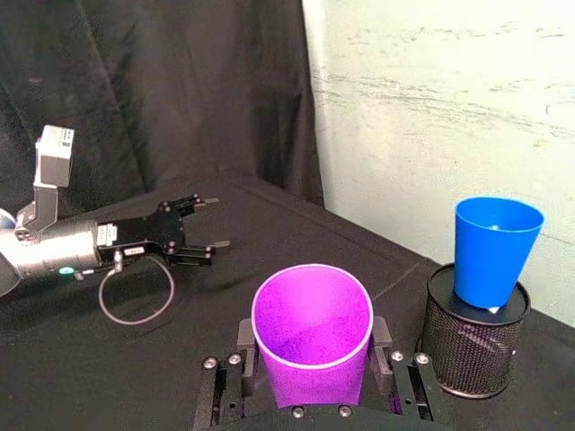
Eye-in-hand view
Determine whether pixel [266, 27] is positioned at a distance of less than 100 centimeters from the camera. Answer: yes
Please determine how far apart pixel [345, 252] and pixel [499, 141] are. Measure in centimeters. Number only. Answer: 36.3
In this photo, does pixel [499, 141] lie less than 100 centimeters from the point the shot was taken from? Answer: yes
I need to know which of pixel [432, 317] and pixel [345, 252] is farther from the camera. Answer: pixel [345, 252]
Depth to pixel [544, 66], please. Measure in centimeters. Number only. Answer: 54.5
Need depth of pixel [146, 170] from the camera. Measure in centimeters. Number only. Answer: 84.6
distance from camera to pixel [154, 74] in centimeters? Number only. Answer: 77.4
